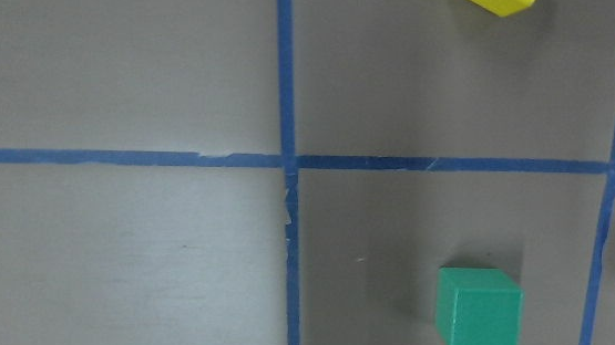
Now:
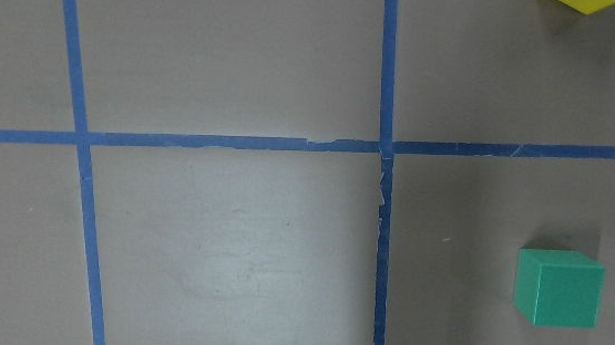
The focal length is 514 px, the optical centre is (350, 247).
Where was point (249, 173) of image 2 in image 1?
[137, 192]
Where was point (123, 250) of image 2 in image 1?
[0, 279]
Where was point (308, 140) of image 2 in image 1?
[200, 155]
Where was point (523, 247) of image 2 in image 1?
[443, 265]
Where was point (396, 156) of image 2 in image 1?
[300, 171]
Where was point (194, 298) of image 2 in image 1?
[85, 328]
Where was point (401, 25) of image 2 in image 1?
[299, 26]
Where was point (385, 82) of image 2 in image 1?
[284, 90]
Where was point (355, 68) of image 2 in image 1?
[249, 74]
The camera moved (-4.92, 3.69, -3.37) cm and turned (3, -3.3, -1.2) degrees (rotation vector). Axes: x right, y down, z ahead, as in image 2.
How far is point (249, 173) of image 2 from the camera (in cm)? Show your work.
In image 1: (137, 192)
Lens distortion: small
Without the rotation = (137, 192) rotated by (-3, 3.3, 1.2) degrees = (173, 216)
Parallax in x = 173 - 249 = -76 px
Pixels from centre = 173 - 350 = -177 px
Depth = (focal length * move right - pixels from centre * move ahead) / parallax = (514 * (-4.92) - (-177) * (-3.37)) / (-76) = (-2528.88 - 596.49) / (-76) = -3125.37 / (-76) = 41.1 cm
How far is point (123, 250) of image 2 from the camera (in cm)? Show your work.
In image 1: (0, 279)
Lens distortion: small
Without the rotation = (0, 279) rotated by (-3, 3.3, 1.2) degrees = (40, 298)
Parallax in x = 40 - 123 = -83 px
Pixels from centre = 40 - 350 = -310 px
Depth = (focal length * move right - pixels from centre * move ahead) / parallax = (514 * (-4.92) - (-310) * (-3.37)) / (-83) = (-2528.88 - 1044.7) / (-83) = -3573.58 / (-83) = 43.1 cm
